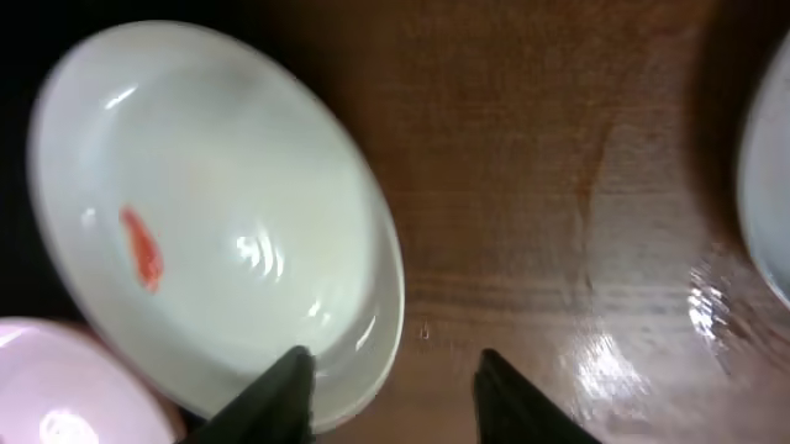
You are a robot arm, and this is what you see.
- distance from camera to the smeared plate located at (x=211, y=222)? A rough figure will do. Say it as you would aloud.
- One hundred ninety-six millimetres.
- width check, the smeared plate located at (x=211, y=222) vs 120 millimetres: is it wider
Yes or no?
- Yes.
